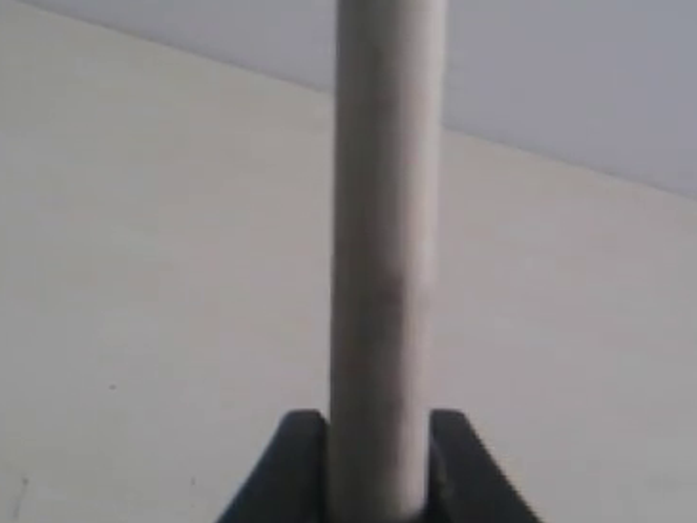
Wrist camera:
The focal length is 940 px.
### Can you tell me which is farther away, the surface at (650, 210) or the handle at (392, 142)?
surface at (650, 210)

